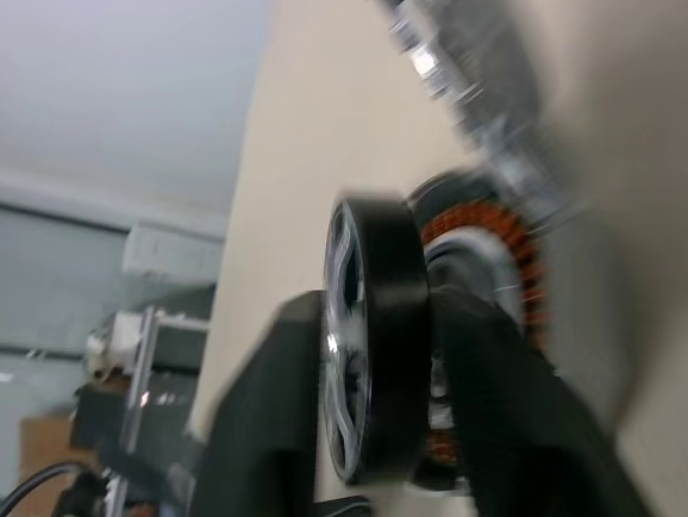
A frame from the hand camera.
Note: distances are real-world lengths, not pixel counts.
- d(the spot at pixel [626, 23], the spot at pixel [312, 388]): 0.128m.
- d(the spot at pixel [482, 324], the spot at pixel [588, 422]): 0.020m.
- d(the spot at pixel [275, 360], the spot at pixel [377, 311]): 0.023m.
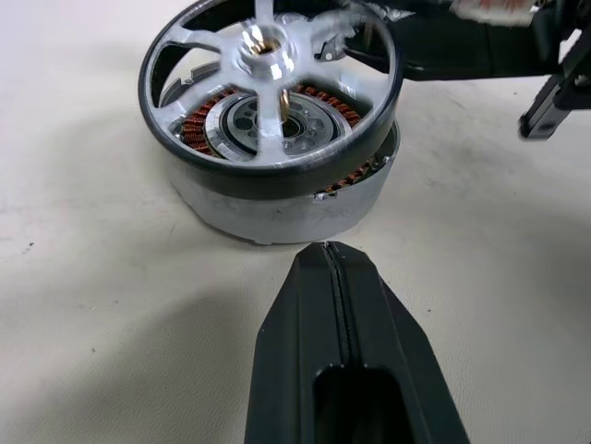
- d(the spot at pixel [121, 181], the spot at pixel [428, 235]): 0.121m.
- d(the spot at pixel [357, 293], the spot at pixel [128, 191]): 0.107m.
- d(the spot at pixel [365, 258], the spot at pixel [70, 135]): 0.142m.
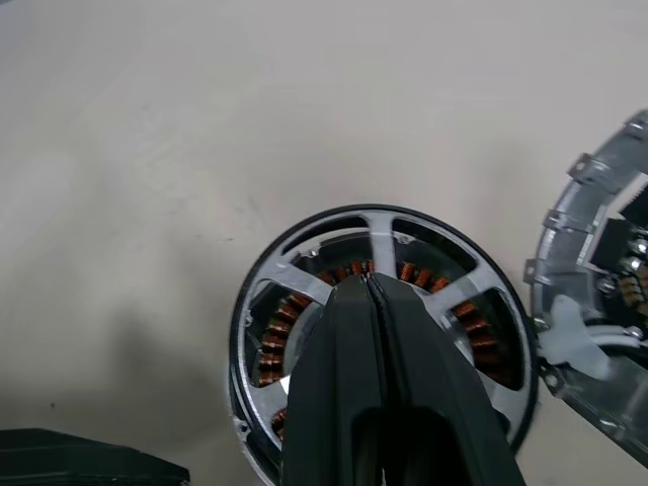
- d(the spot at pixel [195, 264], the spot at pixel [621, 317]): 0.153m.
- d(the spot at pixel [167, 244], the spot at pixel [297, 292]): 0.092m.
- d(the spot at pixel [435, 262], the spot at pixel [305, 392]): 0.067m.
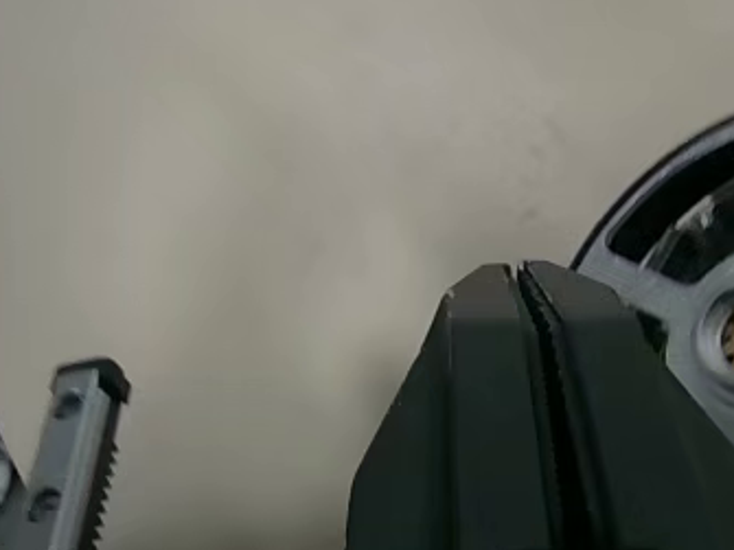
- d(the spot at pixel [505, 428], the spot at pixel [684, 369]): 0.052m.
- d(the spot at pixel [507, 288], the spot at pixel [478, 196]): 0.129m.
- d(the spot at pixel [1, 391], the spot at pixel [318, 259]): 0.130m.
